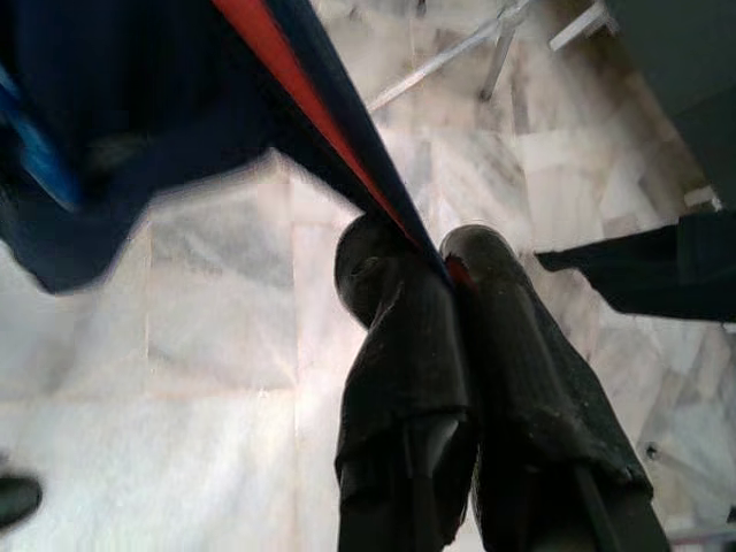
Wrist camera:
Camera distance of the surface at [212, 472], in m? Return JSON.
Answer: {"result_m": 0.733}
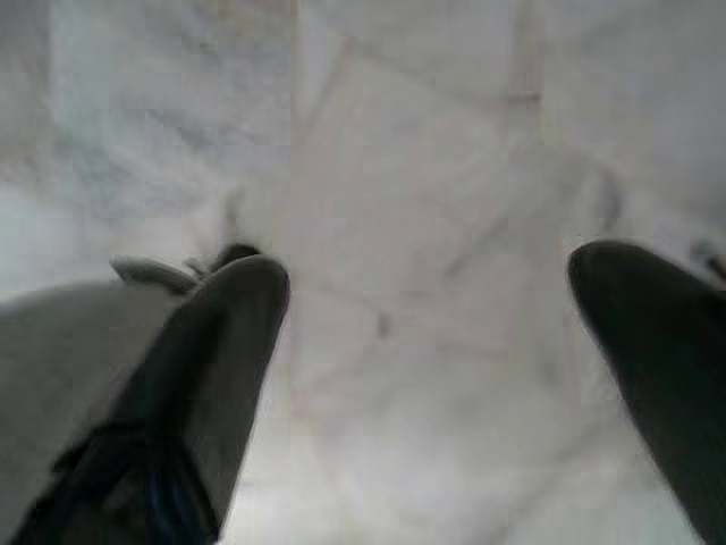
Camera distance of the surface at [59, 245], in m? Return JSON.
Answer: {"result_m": 0.593}
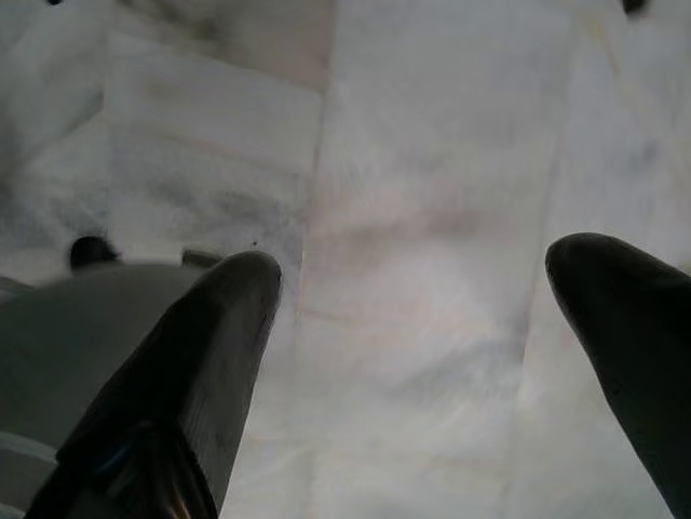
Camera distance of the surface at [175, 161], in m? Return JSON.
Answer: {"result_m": 0.603}
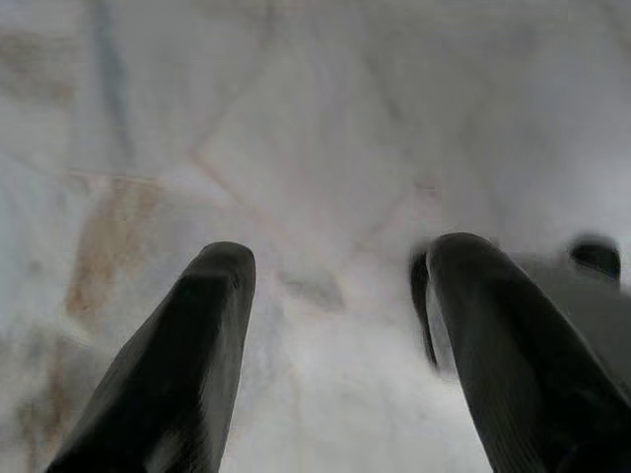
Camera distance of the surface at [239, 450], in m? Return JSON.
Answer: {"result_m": 0.678}
